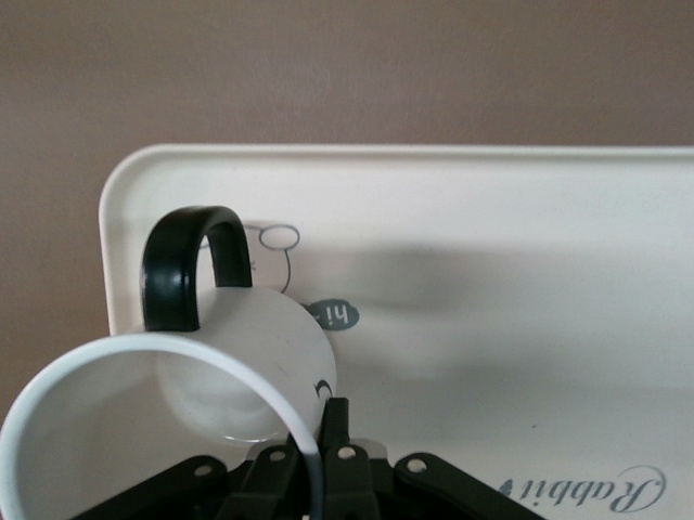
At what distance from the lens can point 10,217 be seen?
20.4 cm

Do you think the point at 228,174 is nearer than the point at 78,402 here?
No

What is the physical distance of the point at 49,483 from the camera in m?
0.134

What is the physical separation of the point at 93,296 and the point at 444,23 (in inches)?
8.33

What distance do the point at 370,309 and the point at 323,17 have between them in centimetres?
13.5

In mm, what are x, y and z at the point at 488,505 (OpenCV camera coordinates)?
(31, 54, 94)

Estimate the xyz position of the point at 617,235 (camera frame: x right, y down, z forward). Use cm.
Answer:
(12.5, -1.4, 19.5)

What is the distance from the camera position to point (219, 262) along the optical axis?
0.546ft

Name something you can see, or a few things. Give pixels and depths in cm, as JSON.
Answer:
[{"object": "tray", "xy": [500, 272], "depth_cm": 20.0}, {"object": "white cup", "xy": [255, 356], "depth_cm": 12.6}]

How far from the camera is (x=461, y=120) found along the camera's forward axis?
19.1 cm

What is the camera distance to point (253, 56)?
0.189 m

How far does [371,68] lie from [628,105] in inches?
4.61

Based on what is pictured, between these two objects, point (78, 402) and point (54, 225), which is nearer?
point (78, 402)

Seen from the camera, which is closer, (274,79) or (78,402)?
(78,402)

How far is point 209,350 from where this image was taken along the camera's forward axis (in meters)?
0.118

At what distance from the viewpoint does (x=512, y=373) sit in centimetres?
20.8

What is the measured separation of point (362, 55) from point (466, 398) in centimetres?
17.1

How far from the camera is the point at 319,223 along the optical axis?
0.650ft
